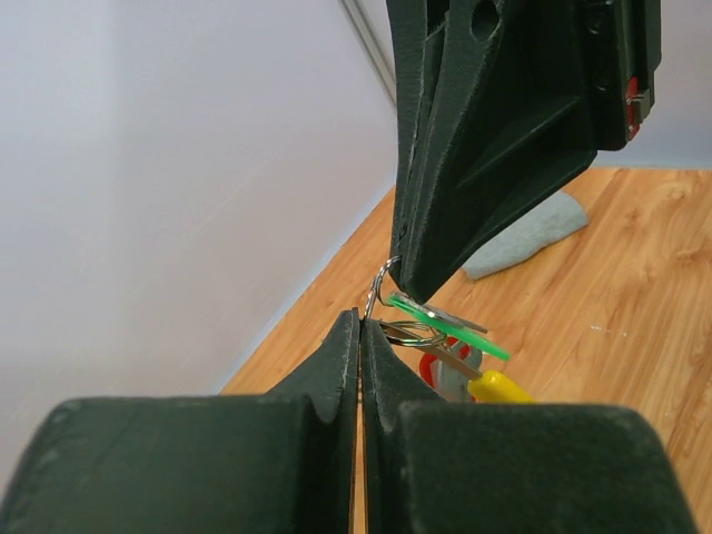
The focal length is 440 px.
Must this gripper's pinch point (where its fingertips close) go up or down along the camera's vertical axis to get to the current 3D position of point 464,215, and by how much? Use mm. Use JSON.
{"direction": "up", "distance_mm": 36}

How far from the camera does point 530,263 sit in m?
0.642

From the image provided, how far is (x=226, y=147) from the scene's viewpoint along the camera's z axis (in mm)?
733

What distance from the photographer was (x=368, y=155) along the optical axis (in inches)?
36.76

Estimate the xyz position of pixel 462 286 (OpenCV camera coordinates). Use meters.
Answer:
(0.155, 0.024, 0.677)

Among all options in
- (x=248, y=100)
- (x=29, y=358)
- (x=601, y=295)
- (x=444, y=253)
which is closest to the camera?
(x=444, y=253)

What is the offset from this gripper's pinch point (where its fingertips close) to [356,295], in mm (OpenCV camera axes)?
(-11, 26, 639)

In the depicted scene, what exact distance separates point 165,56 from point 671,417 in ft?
2.603

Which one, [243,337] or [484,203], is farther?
[243,337]

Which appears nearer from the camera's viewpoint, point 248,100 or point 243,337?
point 248,100

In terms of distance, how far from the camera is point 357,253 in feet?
2.860

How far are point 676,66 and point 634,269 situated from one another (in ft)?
0.943

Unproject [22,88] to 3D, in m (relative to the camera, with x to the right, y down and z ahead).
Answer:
(-0.433, -0.233, 0.547)

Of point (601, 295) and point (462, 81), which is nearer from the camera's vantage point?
point (462, 81)

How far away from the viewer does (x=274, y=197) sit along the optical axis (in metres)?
0.809

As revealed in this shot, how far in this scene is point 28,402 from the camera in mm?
620

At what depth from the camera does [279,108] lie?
0.781 metres

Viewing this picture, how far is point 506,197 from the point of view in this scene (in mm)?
147

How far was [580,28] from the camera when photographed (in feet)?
0.397

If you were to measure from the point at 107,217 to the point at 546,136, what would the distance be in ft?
2.172

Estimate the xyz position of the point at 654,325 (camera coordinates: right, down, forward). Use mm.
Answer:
(334, 62, 492)

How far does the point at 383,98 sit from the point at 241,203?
392 millimetres

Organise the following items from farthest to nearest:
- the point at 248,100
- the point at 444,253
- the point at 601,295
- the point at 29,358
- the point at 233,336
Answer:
1. the point at 233,336
2. the point at 248,100
3. the point at 29,358
4. the point at 601,295
5. the point at 444,253

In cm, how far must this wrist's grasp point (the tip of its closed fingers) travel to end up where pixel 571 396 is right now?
42.9

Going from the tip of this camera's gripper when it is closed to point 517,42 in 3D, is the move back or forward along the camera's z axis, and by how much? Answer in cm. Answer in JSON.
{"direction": "back", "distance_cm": 2.5}

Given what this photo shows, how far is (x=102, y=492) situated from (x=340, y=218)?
0.899m

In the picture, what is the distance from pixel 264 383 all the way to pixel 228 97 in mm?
488
